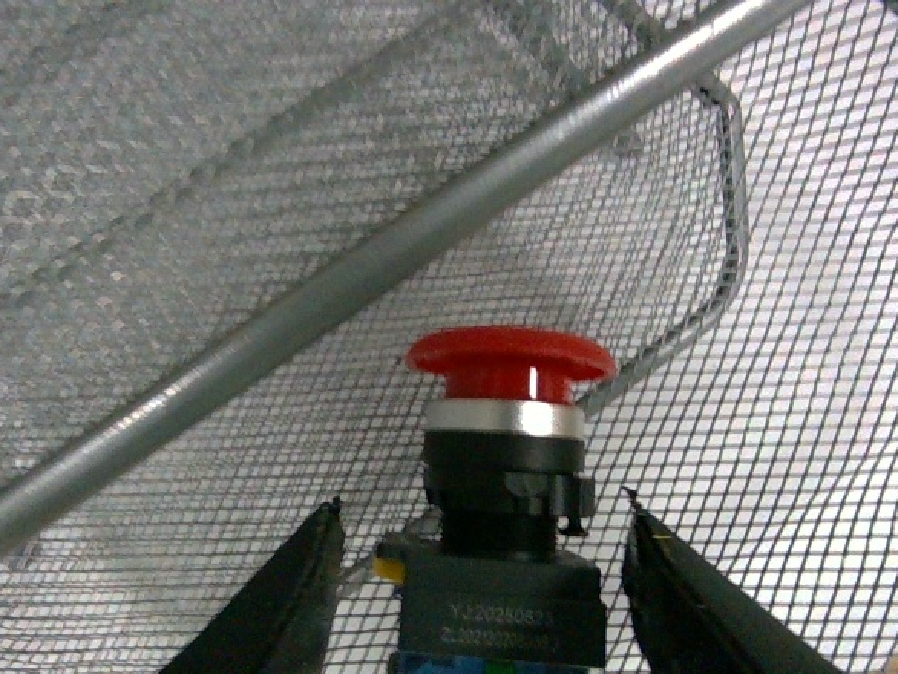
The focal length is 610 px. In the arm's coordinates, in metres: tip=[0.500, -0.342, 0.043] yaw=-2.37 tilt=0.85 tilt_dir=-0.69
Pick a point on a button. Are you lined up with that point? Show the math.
Button: at (511, 360)
Going straight down, the gripper lands at: (473, 505)
Gap right in the image ≈ 0.005 m
Gap up in the image ≈ 0.018 m
Image right, in the arm's axes = (cos(yaw), sin(yaw)) = (cos(-2.37), sin(-2.37)) = (-0.717, -0.697)
Image up, in the arm's axes = (-sin(yaw), cos(yaw)) = (0.697, -0.717)
Move = gap right × image right + gap up × image up = 0.005 × (-0.717, -0.697) + 0.018 × (0.697, -0.717) = (0.009, -0.016) m
New position = tip + move = (0.500, -0.342) + (0.009, -0.016) = (0.509, -0.358) m
Length of the move = √(0.009² + (-0.016)²) = 0.018 m
Lined up (within 0.02 m)? 0.018 < 0.02, so yes
